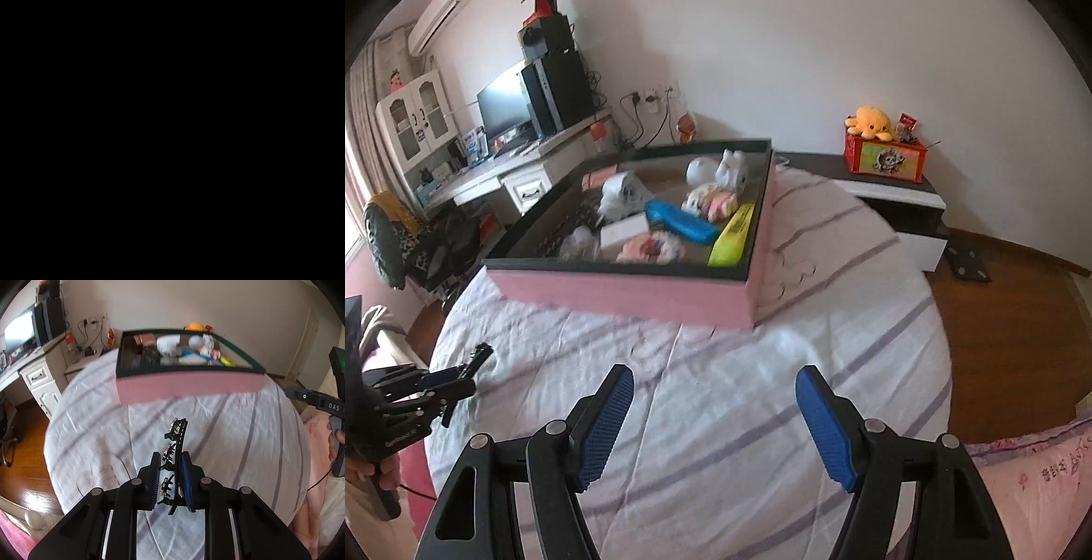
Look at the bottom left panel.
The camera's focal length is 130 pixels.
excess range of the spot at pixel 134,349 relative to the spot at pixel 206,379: 96 mm
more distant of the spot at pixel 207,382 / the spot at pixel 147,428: the spot at pixel 207,382
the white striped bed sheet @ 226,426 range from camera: 177 mm
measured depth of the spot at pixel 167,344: 253 mm
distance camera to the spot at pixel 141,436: 155 mm
